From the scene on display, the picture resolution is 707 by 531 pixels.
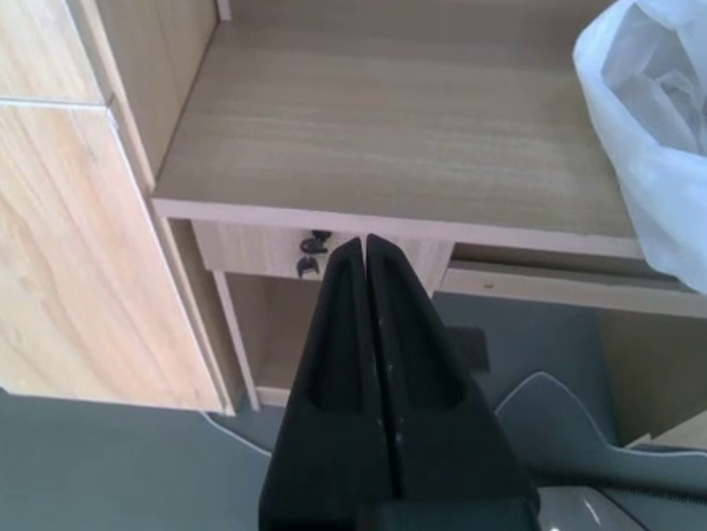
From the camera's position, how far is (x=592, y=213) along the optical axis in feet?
1.639

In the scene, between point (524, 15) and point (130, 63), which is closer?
point (130, 63)

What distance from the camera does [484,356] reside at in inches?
43.11

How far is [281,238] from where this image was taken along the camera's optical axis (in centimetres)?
52.1

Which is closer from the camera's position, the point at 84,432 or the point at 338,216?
the point at 338,216

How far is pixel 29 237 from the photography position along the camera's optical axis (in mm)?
516

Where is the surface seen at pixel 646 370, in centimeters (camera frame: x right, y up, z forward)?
(52.3, -18.9, 98.1)

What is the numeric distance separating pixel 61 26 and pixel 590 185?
46.2 cm

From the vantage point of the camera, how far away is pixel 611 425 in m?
1.049

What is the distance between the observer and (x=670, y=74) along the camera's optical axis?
0.596 m

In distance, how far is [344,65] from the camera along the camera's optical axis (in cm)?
60.3

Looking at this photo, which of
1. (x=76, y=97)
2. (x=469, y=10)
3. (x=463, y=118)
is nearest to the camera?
(x=76, y=97)

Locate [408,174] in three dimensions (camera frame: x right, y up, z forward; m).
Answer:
(0.052, 0.087, 0.513)

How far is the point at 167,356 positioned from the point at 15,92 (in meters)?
0.449

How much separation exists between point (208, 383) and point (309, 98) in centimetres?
48.2

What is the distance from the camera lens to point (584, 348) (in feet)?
3.756

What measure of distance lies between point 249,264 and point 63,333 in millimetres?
326

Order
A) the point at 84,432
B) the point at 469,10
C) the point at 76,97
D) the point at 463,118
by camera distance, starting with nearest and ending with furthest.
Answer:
the point at 76,97 → the point at 463,118 → the point at 469,10 → the point at 84,432

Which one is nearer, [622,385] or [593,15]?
[593,15]

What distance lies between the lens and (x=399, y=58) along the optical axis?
2.028 ft

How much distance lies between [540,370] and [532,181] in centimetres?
69.0

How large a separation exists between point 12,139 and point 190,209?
0.508 ft

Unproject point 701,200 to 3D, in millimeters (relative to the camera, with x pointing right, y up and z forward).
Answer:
(268, 50, 429)
